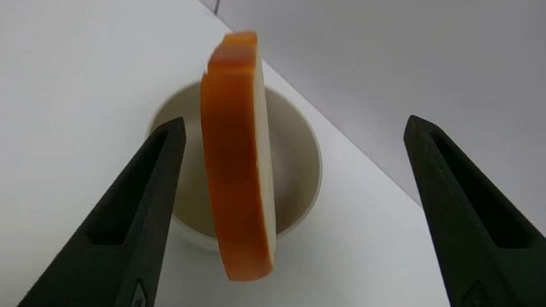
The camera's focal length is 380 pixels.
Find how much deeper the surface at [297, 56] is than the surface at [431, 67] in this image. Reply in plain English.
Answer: Along the depth axis, the surface at [297, 56] lies beyond the surface at [431, 67] by 73 millimetres.
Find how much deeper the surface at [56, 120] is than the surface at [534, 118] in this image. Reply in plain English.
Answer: Along the depth axis, the surface at [56, 120] lies beyond the surface at [534, 118] by 41 millimetres.
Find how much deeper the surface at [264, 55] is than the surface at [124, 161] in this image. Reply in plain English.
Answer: Along the depth axis, the surface at [264, 55] lies beyond the surface at [124, 161] by 73 millimetres.
